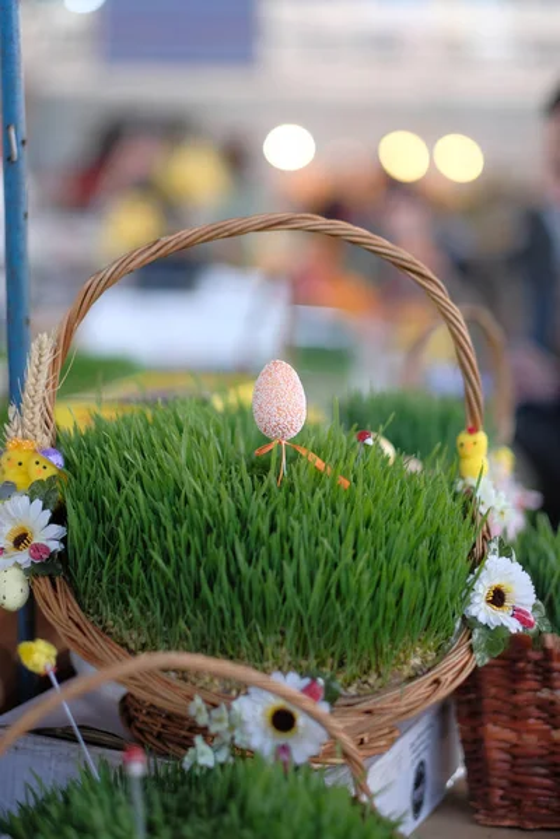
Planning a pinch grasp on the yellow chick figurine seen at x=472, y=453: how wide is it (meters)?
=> About 0.022 m.
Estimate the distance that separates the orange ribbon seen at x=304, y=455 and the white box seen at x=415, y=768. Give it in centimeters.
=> Roughly 26.3 cm in a straight line.
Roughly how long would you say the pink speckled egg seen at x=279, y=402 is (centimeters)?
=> Roughly 5.5 cm at its longest.
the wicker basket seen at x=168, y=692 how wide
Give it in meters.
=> Looks like 0.307 m.
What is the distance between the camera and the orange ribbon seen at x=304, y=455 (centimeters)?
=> 104.8 cm or so.
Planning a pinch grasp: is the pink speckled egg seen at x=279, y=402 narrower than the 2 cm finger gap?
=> No.
